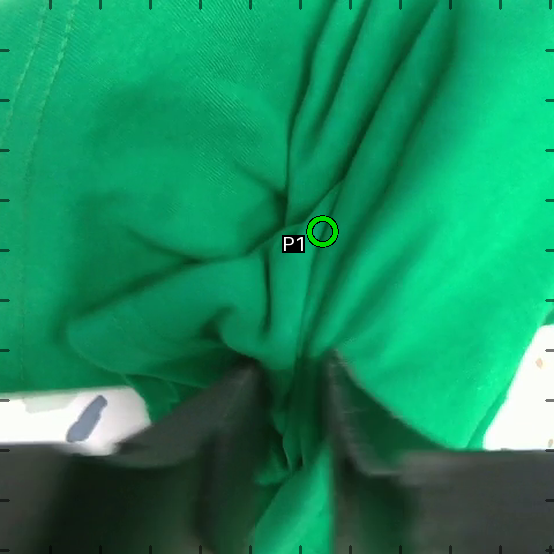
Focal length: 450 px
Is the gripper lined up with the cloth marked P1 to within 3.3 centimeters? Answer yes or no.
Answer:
no
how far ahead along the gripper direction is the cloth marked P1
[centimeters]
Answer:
1.1 centimeters or so.
